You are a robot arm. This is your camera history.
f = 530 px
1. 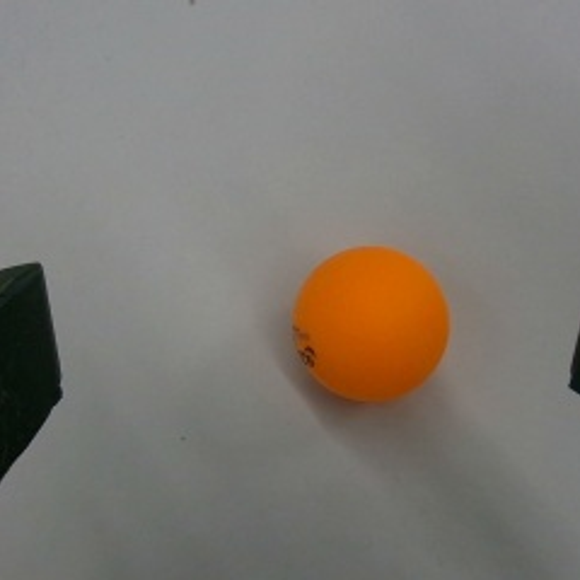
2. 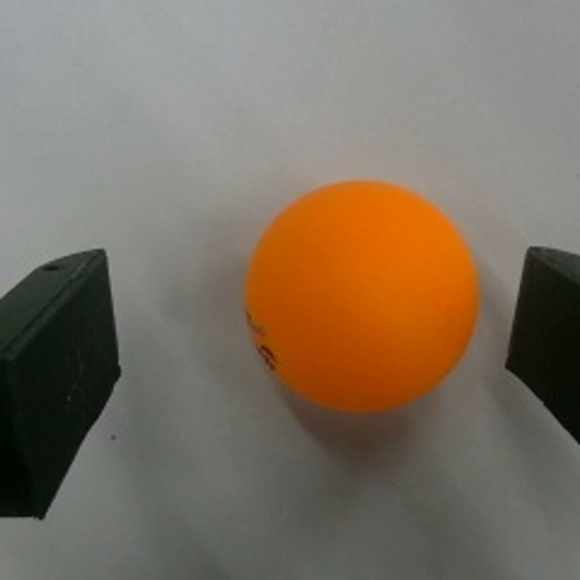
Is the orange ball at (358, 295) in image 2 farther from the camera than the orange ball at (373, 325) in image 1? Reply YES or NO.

NO

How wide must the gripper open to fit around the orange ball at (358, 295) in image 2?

0.039 meters

